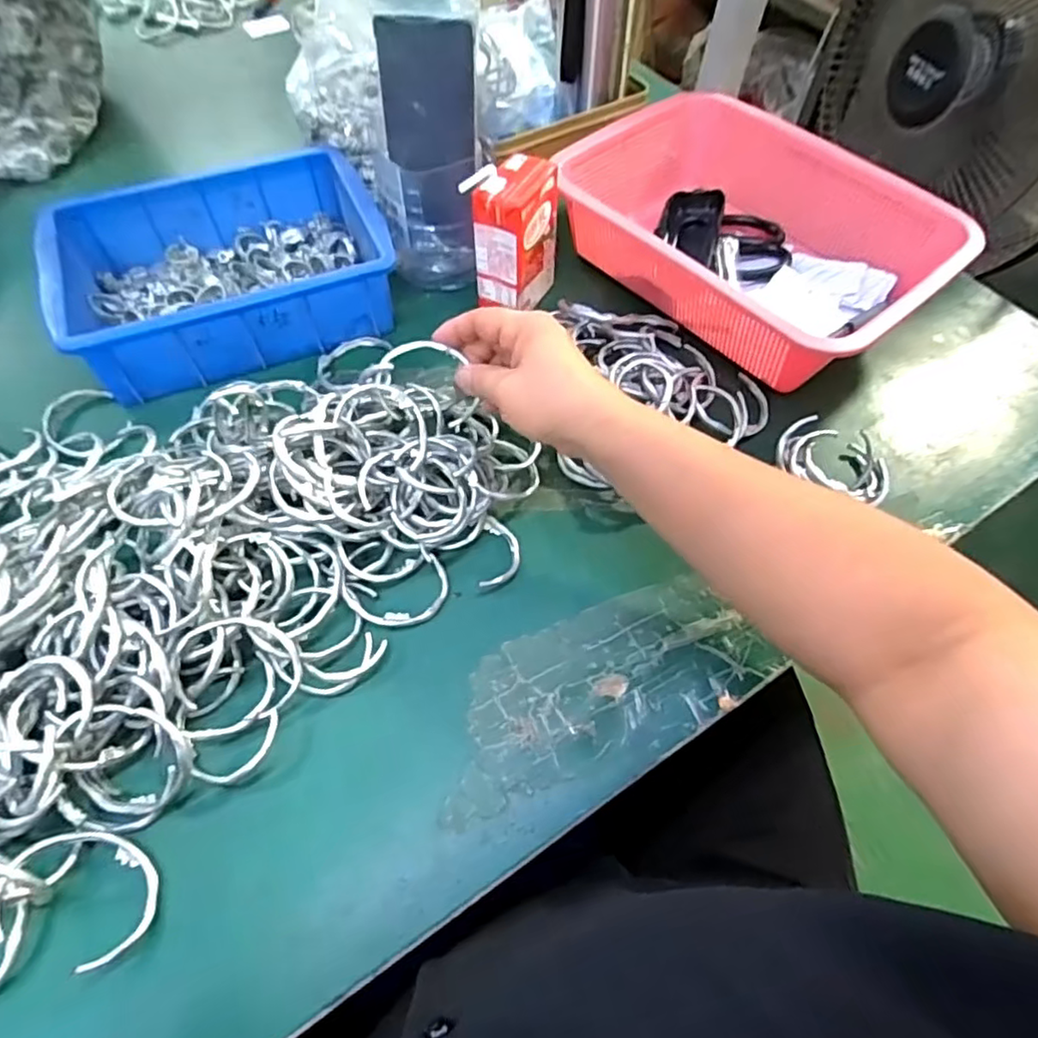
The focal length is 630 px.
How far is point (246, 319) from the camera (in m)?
0.479
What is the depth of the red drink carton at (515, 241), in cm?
50.7
